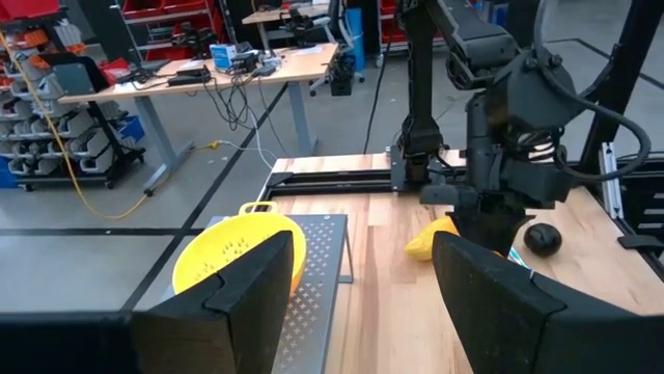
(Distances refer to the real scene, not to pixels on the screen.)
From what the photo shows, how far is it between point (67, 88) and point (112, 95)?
0.400 m

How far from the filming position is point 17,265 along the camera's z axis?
2.081 metres

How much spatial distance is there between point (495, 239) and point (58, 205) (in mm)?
3240

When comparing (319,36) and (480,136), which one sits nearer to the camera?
(480,136)

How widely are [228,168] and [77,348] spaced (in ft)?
9.247

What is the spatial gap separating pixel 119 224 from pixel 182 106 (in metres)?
2.203

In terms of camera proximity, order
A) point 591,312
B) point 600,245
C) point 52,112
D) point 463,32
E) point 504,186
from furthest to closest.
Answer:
point 52,112, point 600,245, point 463,32, point 504,186, point 591,312

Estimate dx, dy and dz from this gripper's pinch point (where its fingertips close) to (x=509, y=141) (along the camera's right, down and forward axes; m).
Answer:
(0.176, -0.070, 0.245)

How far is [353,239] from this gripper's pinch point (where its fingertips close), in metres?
0.589

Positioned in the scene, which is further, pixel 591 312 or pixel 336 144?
pixel 336 144

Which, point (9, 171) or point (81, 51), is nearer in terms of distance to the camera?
point (81, 51)

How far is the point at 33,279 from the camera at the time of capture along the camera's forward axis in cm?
195.9

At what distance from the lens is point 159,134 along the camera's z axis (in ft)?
8.895

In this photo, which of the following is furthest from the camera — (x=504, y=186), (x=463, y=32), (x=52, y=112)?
(x=52, y=112)

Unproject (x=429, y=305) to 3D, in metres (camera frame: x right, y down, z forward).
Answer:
(0.153, 0.188, 0.543)

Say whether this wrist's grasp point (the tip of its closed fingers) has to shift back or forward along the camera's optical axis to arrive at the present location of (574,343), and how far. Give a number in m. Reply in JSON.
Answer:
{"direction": "back", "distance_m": 0.058}

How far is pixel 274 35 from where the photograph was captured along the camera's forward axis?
3.844 metres

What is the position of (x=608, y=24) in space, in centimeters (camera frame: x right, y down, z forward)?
(362.3, -219.1, 440.2)

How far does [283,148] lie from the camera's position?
2.870 m

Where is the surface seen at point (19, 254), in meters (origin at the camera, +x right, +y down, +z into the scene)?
(-2.063, 0.417, 2.174)

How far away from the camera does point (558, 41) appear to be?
4.115 metres

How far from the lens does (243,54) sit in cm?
214.4

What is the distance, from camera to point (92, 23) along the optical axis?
4625 millimetres

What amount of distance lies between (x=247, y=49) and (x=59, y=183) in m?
2.087

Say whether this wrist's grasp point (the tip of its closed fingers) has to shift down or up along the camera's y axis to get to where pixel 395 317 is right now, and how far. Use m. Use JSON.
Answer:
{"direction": "down", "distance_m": 0.184}

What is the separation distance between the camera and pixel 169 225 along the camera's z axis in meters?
2.220

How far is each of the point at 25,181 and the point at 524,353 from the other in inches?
147.69
